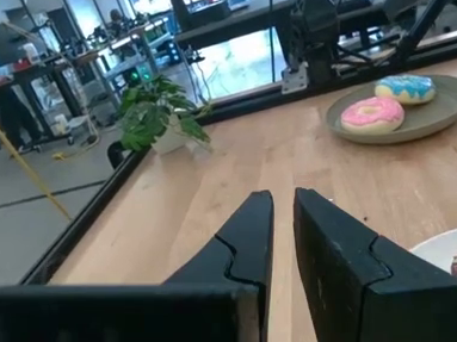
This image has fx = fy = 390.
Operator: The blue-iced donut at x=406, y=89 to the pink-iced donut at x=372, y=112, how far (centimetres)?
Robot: 5.9cm
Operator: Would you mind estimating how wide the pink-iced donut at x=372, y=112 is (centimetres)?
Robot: 8.1cm
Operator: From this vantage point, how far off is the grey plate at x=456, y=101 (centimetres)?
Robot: 48.0cm
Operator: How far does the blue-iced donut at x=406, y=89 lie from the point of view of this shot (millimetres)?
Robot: 502mm
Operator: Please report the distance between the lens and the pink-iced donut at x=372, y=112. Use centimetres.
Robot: 48.8cm
